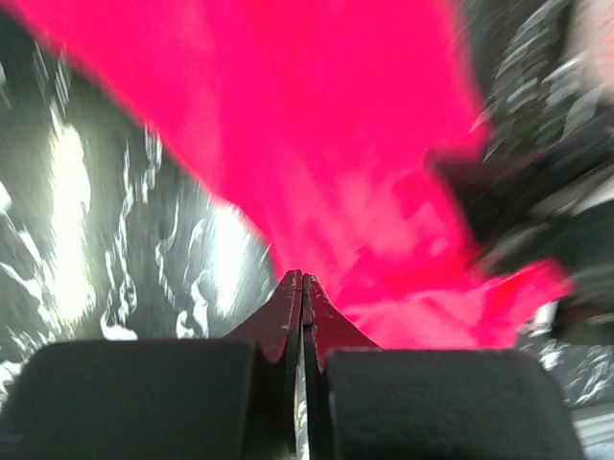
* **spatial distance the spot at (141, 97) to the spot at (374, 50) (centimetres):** 16.7
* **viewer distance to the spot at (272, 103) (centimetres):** 26.5
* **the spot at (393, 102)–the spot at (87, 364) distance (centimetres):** 29.3
